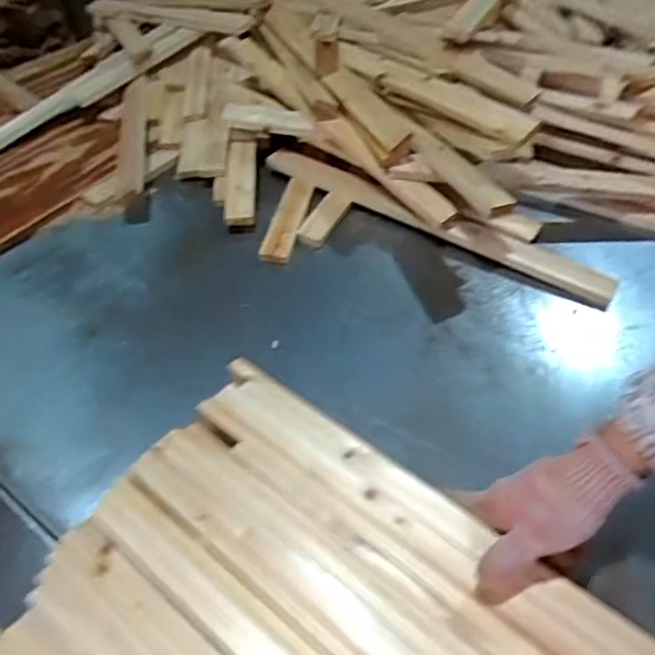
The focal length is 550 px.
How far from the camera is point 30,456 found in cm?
57.0

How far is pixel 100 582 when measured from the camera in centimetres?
44.2

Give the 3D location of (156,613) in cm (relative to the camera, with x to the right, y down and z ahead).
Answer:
(-13.4, 22.4, 42.9)

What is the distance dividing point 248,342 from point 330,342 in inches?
3.87

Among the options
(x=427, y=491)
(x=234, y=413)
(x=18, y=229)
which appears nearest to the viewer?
(x=427, y=491)

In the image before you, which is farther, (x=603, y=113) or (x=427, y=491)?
(x=603, y=113)

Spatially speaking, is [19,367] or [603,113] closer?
[19,367]

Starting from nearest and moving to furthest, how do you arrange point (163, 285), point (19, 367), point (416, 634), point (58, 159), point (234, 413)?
point (416, 634) → point (234, 413) → point (19, 367) → point (163, 285) → point (58, 159)

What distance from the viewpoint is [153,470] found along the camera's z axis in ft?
1.656

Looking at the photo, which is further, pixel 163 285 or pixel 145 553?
pixel 163 285

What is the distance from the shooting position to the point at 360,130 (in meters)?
0.807

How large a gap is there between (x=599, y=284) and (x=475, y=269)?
161 millimetres

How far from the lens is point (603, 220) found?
0.801 meters

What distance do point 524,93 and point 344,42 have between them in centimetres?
30.8

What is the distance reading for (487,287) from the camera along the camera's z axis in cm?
72.4

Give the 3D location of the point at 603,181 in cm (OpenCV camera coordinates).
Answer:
(39.3, -20.7, 78.0)

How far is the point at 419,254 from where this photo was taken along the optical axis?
77.6 cm

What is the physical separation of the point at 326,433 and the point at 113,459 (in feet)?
0.738

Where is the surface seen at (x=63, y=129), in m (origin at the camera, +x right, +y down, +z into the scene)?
(-0.473, -0.355, 0.983)

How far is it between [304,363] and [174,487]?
20.8cm

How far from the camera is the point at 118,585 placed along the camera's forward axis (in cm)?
44.0

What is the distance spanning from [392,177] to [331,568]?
1.753 ft

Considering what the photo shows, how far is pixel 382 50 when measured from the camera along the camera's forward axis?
3.037 feet
